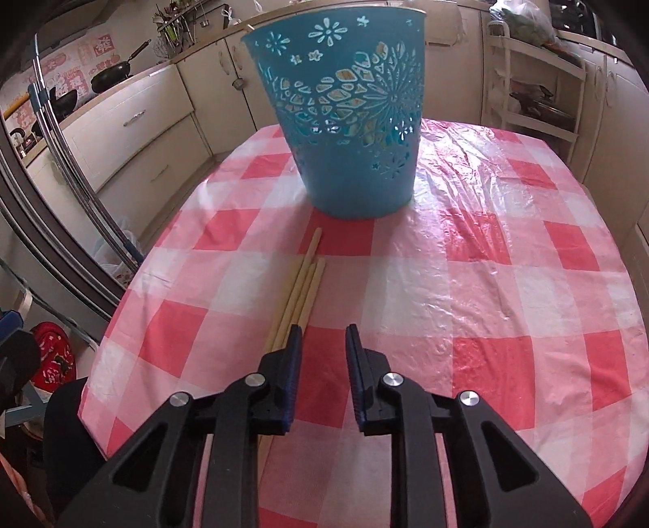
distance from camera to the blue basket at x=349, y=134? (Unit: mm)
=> 135
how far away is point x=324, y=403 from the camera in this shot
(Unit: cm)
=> 11.9
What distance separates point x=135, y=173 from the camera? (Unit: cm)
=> 84.3
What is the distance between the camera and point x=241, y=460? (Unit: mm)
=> 45
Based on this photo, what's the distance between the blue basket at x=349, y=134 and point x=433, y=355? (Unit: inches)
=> 5.4
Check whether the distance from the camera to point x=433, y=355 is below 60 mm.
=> nope
